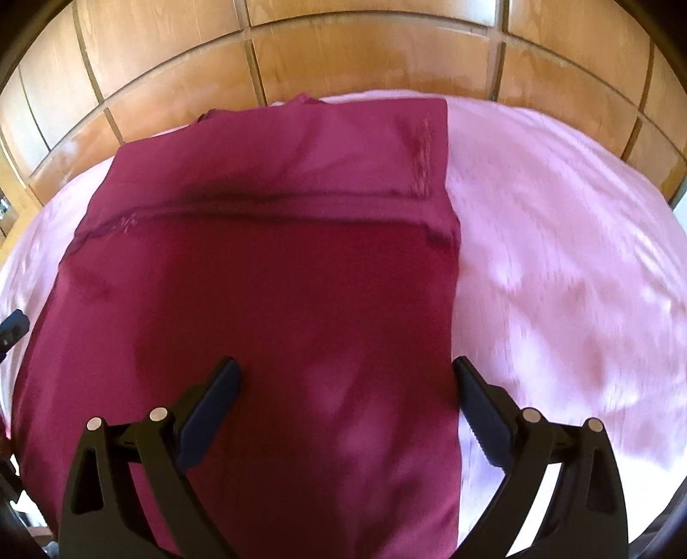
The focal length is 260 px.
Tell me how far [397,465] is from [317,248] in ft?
0.370

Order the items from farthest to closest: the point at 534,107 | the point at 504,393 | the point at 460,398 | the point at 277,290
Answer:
the point at 534,107 > the point at 277,290 > the point at 460,398 > the point at 504,393

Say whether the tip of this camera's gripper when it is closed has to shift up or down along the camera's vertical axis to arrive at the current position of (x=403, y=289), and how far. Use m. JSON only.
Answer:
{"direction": "up", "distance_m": 0.035}

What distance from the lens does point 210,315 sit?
4.91 inches

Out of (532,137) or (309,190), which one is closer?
(309,190)

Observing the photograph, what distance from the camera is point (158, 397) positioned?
10.3cm

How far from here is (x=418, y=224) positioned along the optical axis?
0.143 metres

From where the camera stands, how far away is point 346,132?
0.163m

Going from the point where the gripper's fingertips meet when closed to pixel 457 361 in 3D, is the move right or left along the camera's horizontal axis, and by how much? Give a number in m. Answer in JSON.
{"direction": "right", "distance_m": 0.048}

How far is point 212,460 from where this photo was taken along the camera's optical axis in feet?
0.293

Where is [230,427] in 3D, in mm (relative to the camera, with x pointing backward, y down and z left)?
(-97, 63, 50)

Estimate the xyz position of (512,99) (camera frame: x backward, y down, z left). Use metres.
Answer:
(-0.296, -0.320, -0.290)

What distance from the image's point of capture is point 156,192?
16.6cm

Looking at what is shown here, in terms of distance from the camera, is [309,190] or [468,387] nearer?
[468,387]

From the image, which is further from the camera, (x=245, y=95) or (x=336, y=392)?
(x=245, y=95)

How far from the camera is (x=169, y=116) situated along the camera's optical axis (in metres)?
0.366

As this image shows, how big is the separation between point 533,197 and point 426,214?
117mm

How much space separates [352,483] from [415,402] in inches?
1.73

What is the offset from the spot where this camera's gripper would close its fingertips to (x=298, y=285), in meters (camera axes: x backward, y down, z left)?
(-0.001, -0.037, 0.023)

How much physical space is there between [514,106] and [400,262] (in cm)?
43.8

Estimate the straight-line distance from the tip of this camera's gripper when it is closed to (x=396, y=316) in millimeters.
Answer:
34

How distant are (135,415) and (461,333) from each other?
17.9 cm

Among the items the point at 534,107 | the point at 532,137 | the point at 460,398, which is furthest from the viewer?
the point at 534,107

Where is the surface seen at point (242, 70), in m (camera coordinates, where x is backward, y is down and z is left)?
(-0.313, -0.367, 0.172)

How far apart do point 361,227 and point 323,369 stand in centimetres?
8.0

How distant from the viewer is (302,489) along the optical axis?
84mm

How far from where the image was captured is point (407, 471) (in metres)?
0.086
